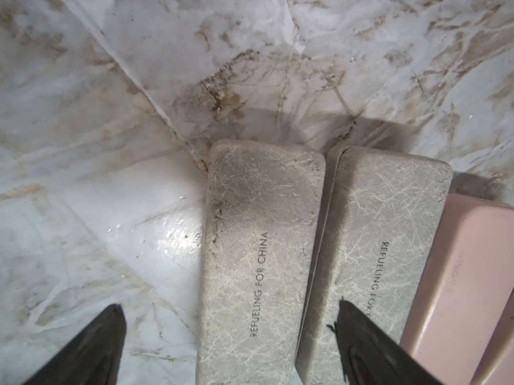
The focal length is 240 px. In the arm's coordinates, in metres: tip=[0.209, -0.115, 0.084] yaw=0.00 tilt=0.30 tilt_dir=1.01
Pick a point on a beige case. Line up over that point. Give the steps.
Beige case: pixel (485, 234)
Spot straight below the gripper: (218, 257)
Error right in the picture ≈ 0.179 m
Error up in the picture ≈ 0.000 m
Picture right, in the arm's axes = (cos(yaw), sin(yaw)) = (cos(0.00), sin(0.00)) = (1.000, 0.000)
Picture up, in the arm's axes = (-sin(yaw), cos(yaw)) = (0.000, 1.000)
Move = error right × picture right + error up × picture up = 0.179 × (1.000, 0.000) + 0.000 × (0.000, 1.000) = (0.179, 0.000) m
Goal = tip + move = (0.209, -0.115) + (0.179, 0.000) = (0.388, -0.115) m
Length of the move = √(0.179² + 0.000²) = 0.179 m
Lined up before moving (within 0.02 m)? 0.179 ≥ 0.02, so no
